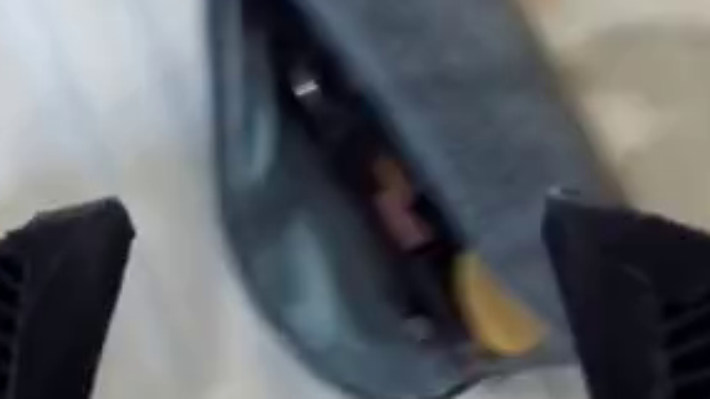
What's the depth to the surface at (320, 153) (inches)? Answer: Approx. 12.9 in
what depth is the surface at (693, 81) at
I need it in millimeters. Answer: Approx. 325 mm
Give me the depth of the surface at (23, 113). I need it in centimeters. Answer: Approx. 40.9 cm
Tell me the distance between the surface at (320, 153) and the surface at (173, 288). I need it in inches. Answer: Approx. 4.6 in
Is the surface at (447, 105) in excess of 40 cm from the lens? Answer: Nope
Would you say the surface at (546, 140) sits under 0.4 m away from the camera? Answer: Yep
